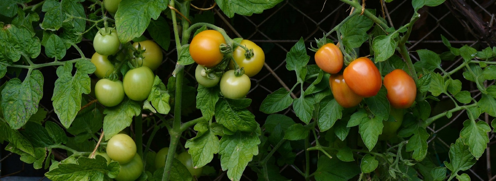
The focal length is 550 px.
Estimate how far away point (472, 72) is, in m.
0.927
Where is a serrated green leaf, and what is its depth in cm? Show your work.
Location: (71, 90)
Opposite edges: (60, 122), (81, 59)
Span in pixels = sqrt((81 - 60)**2 + (122 - 59)**2) = 66 px
True span ~ 10.0 cm
Distance = focal length * true span / span in pixels = 550 * 10.0 / 66 = 83.3 cm
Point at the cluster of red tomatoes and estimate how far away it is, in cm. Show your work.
Location: (363, 80)
Opposite edges: (315, 60), (415, 96)
Span in pixels = sqrt((415 - 315)**2 + (96 - 60)**2) = 106 px
True span ~ 15.3 cm
Distance = focal length * true span / span in pixels = 550 * 15.3 / 106 = 79.4 cm
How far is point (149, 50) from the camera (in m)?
0.881
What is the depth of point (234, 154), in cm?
83.0
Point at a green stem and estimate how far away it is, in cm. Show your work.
Location: (444, 114)
Opposite edges: (420, 125), (477, 103)
Span in pixels = sqrt((477 - 420)**2 + (125 - 103)**2) = 61 px
True span ~ 9.8 cm
Distance = focal length * true span / span in pixels = 550 * 9.8 / 61 = 88.4 cm
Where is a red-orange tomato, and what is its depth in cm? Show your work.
Location: (400, 89)
Opposite edges: (394, 70), (406, 107)
Span in pixels = sqrt((406 - 394)**2 + (107 - 70)**2) = 39 px
True span ~ 6.0 cm
Distance = focal length * true span / span in pixels = 550 * 6.0 / 39 = 84.6 cm
